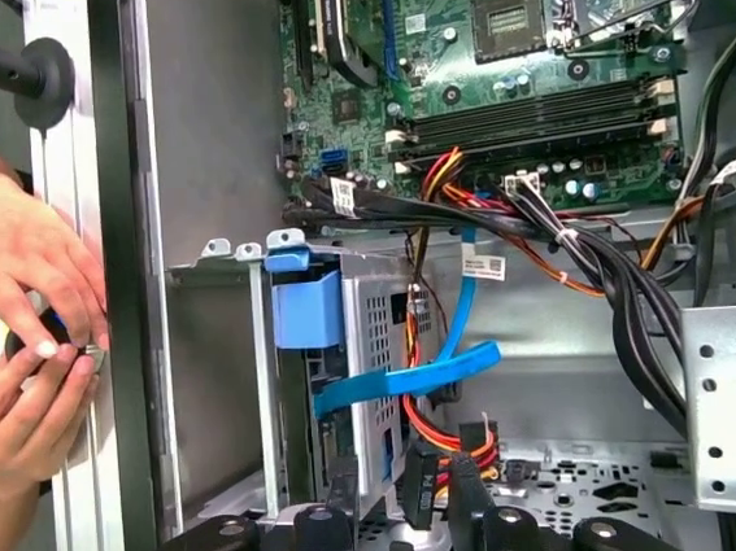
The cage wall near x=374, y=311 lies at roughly 235 millimetres from the camera.
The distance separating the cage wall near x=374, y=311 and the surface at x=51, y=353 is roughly 295 millimetres.
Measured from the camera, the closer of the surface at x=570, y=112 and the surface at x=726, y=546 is the surface at x=726, y=546.
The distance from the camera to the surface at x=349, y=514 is 113 millimetres.
